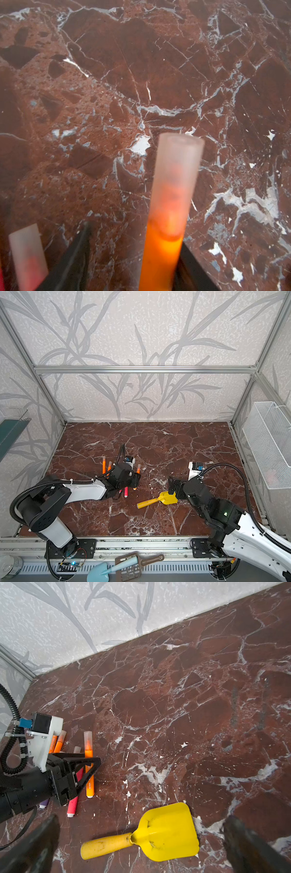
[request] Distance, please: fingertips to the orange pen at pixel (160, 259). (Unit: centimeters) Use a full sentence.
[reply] Measured from the fingertips, the orange pen at pixel (160, 259) is 3.2 cm away.
